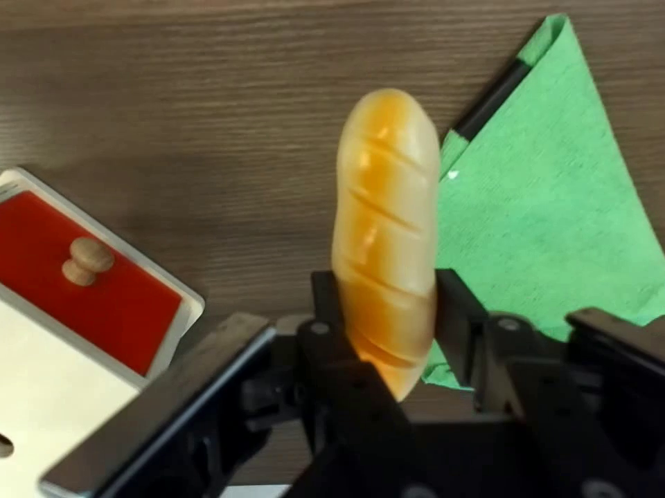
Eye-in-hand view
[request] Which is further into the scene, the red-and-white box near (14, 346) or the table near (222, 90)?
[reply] table
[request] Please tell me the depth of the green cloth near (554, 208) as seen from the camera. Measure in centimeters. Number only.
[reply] 31.8
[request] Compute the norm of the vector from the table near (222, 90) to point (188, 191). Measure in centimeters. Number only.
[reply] 6.5
